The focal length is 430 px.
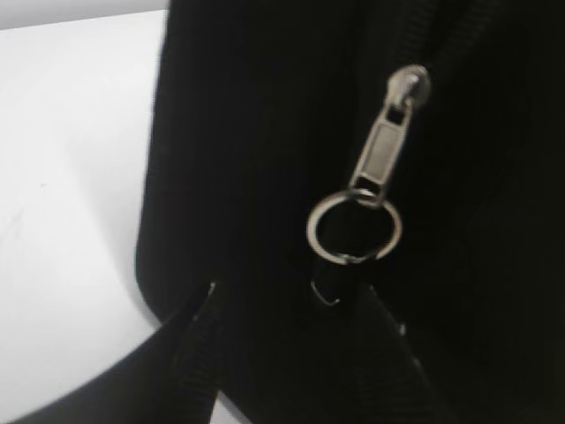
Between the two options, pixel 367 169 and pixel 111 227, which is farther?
pixel 111 227

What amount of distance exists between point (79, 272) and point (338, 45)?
166mm

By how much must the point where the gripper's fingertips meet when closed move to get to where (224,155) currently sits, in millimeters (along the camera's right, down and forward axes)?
(-19, -44, 3)

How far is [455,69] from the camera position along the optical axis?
0.290ft

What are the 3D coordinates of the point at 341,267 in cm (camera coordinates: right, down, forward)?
(1.7, 2.0, 12.4)

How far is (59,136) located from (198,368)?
22.7cm

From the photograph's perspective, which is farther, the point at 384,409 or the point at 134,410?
the point at 384,409

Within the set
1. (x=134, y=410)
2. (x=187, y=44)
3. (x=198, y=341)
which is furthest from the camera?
(x=187, y=44)

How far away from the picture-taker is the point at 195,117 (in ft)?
0.40

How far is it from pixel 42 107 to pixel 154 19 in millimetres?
157

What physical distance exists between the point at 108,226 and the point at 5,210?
52 millimetres

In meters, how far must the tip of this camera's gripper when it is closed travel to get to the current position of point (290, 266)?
0.02

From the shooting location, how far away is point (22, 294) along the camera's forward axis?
0.631 feet

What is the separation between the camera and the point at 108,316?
19.0 cm

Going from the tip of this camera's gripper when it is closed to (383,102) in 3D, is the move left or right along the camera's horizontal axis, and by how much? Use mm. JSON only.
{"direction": "right", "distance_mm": 20}

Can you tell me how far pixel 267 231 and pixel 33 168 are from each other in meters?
0.18

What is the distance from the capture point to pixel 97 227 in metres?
0.22

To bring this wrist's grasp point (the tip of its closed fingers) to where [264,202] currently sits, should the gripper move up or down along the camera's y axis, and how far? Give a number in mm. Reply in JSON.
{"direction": "up", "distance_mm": 30}

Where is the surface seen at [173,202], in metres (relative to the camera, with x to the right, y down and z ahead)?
(-0.036, 0.002, 0.142)

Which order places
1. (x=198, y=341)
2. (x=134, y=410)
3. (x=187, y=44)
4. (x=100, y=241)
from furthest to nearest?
(x=100, y=241), (x=187, y=44), (x=198, y=341), (x=134, y=410)

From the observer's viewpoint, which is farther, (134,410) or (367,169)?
(367,169)

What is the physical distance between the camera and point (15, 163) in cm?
24.7

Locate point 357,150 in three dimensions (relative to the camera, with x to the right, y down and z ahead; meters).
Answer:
(0.019, -0.012, 0.107)

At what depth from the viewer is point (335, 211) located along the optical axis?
0.374 ft

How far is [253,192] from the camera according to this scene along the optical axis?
0.13m

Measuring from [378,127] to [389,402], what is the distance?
59mm

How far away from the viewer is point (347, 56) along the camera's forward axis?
0.10 m
